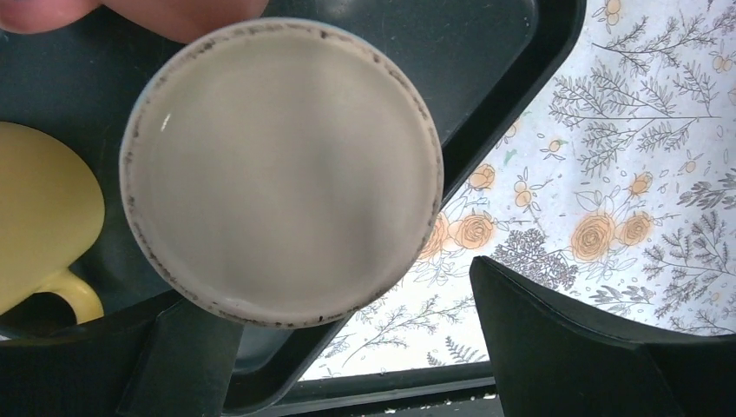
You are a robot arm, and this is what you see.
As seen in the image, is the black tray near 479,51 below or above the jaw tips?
above
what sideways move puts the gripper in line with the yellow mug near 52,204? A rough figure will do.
left: 0.14m
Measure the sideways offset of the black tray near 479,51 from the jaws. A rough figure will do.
right: 0.07m
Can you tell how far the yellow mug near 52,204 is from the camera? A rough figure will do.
0.16m
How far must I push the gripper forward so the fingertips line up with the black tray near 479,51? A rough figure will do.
0.14m
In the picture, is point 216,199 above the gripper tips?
yes
